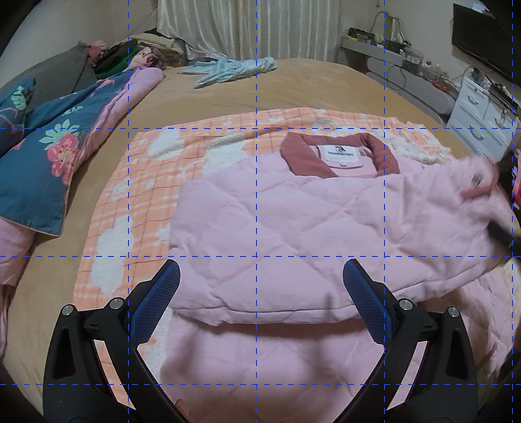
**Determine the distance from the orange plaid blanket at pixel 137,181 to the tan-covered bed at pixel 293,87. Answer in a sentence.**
The real-world distance between the orange plaid blanket at pixel 137,181 and the tan-covered bed at pixel 293,87 is approximately 656 mm.

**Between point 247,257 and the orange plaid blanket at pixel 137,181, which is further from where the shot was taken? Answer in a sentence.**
Of the orange plaid blanket at pixel 137,181 and point 247,257, the more remote from the camera is the orange plaid blanket at pixel 137,181.

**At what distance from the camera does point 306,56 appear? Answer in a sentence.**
The distance from the camera to point 306,56 is 1994 mm.

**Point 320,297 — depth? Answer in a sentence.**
Relative to the camera, point 320,297 sits at a depth of 140 mm.

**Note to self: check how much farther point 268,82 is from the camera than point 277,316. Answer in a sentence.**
Depth-wise, point 268,82 exceeds point 277,316 by 597 mm.

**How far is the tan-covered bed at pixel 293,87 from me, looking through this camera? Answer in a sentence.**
Relative to the camera, the tan-covered bed at pixel 293,87 sits at a depth of 683 mm.

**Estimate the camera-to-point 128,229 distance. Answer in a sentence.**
Relative to the camera, point 128,229 sits at a depth of 287 mm.

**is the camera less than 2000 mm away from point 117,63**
Yes.

